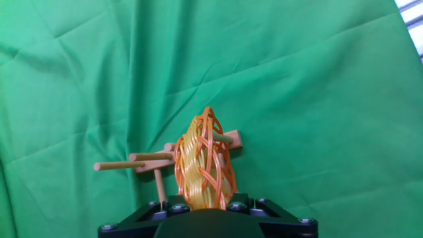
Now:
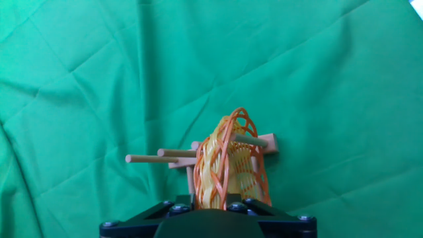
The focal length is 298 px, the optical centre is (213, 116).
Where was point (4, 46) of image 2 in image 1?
out of view
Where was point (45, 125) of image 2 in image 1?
[22, 90]
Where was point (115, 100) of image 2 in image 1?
[103, 75]
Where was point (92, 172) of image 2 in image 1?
[70, 145]
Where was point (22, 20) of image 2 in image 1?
out of view
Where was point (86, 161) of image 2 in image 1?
[65, 134]
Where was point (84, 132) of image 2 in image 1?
[65, 104]
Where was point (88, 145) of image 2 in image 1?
[68, 117]
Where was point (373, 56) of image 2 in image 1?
[366, 76]
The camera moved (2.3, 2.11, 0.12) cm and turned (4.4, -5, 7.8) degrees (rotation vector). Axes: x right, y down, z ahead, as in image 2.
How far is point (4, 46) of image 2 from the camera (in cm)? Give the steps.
In image 1: out of view, so can't triangulate
Estimated depth ≈ 65.5 cm
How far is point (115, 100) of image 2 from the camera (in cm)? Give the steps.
In image 1: (103, 75)
Lens distortion: small
Corrected for the turn = (103, 75) rotated by (-4.4, 5, -7.8) degrees = (129, 112)
Shift in x = 129 - 115 = 14 px
Pixels from centre = 129 - 213 = -84 px
Depth = (focal length * move right - pixels from centre * move ahead) / shift = (298 * 2.3 - (-84) * 0.12) / 14 = (685.4 - (-10.08)) / 14 = 695.48 / 14 = 49.7 cm
